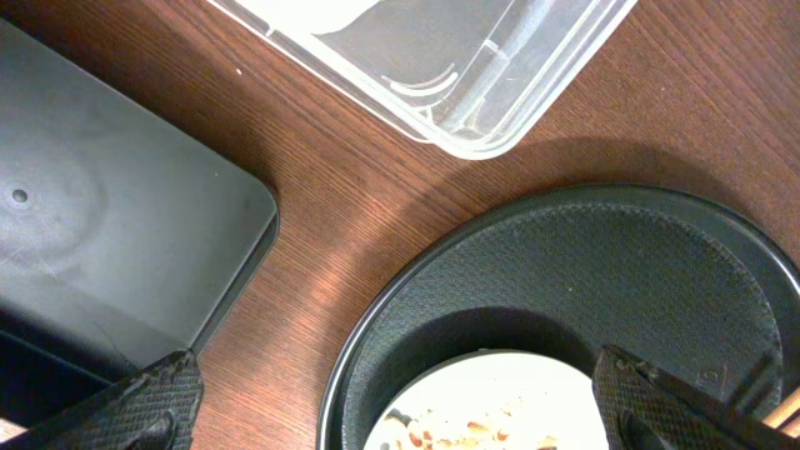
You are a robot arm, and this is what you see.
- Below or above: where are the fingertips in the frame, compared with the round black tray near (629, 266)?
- below
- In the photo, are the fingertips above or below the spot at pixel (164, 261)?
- below
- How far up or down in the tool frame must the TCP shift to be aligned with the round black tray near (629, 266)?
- 0.074 meters down
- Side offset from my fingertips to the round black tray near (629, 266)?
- 0.156 meters right
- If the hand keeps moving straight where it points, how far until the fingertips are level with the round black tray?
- 0.164 meters
